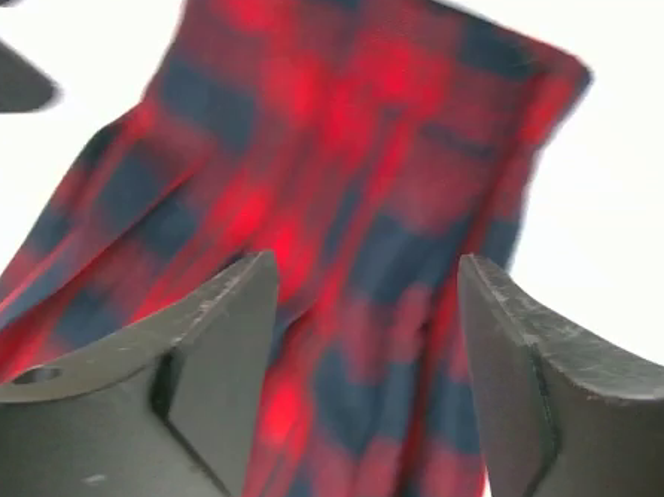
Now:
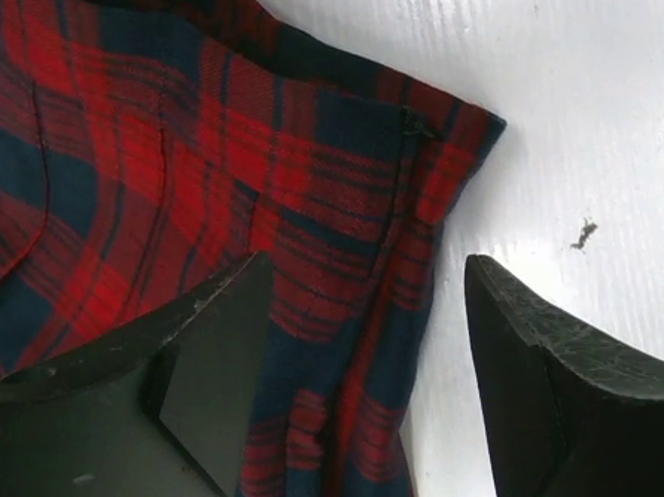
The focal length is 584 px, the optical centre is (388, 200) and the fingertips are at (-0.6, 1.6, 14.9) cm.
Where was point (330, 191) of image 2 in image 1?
[459, 106]
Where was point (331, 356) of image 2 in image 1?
[439, 254]
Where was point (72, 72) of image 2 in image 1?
[266, 15]
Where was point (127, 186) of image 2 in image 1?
[291, 110]
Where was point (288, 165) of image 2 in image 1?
[429, 85]
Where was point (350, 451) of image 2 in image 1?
[443, 350]
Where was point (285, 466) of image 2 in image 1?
[388, 356]
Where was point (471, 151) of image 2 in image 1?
[566, 93]
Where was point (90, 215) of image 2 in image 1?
[255, 137]
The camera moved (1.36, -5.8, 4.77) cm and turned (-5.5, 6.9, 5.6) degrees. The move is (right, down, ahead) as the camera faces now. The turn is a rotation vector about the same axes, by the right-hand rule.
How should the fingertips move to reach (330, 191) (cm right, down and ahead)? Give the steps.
Match in image 1: (459, 106)
Lens distortion: small
Without the rotation = (459, 106) rotated by (5.5, -6.9, -5.6) degrees = (377, 45)
Parallax in y = 45 - 191 = -146 px
Pixels from centre = 45 - 200 = -155 px
Depth = (focal length × move down - pixels from centre × move ahead) / parallax = (584 × (-5.8) - (-155) × 4.77) / (-146) = (-3387.2 - (-739.35)) / (-146) = -2647.85 / (-146) = 18.1 cm
Right of the camera = (x - centre x) × depth / focal length = (330 - 388) × 18.1 / 584 = -1.8 cm
Down from the camera = (y - centre y) × depth / focal length = (191 - 200) × 18.1 / 584 = -0.3 cm
Offset = (right, down, depth) - fingertips = (-1.8, -0.3, 18.1) - (-0.6, 1.6, 14.9) = (-1.2, -1.9, 3.2) cm
Would closing now pinch that exact spot? no
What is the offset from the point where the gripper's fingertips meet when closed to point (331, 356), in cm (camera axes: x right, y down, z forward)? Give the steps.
Match in image 1: (439, 254)
Lens distortion: small
Without the rotation = (439, 254) rotated by (5.5, -6.9, -5.6) degrees = (371, 196)
Parallax in y = 196 - 356 = -160 px
Pixels from centre = 196 - 200 = -4 px
Depth = (focal length × move down - pixels from centre × move ahead) / parallax = (584 × (-5.8) - (-4) × 4.77) / (-160) = (-3387.2 - (-19.08)) / (-160) = -3368.12 / (-160) = 21.1 cm
Right of the camera = (x - centre x) × depth / focal length = (331 - 388) × 21.1 / 584 = -2.1 cm
Down from the camera = (y - centre y) × depth / focal length = (356 - 200) × 21.1 / 584 = 5.6 cm
Offset = (right, down, depth) - fingertips = (-2.1, 5.6, 21.1) - (-0.6, 1.6, 14.9) = (-1.5, 4.0, 6.2) cm
Would closing now pinch that exact spot? no
